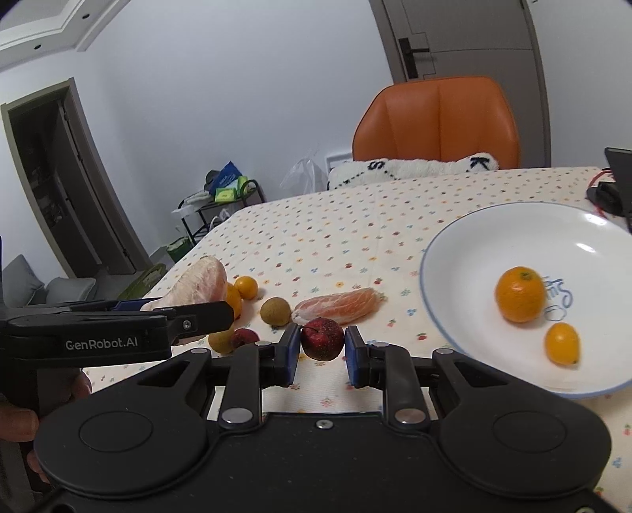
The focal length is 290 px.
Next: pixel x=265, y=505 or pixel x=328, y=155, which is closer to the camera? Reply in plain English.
Should be pixel x=265, y=505.
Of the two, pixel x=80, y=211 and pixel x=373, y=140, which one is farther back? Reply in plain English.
My answer is pixel x=80, y=211.
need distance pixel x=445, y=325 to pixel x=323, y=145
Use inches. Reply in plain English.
The distance is about 66.7 inches.
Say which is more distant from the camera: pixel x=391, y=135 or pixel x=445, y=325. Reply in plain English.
Looks like pixel x=391, y=135.
